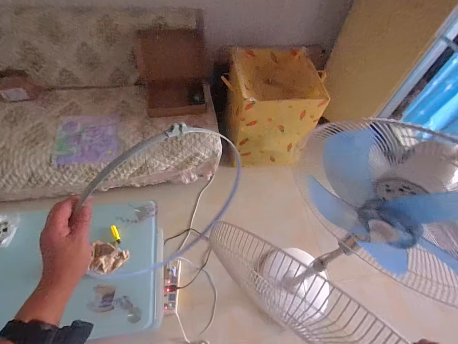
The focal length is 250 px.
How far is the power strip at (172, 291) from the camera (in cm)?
129.3
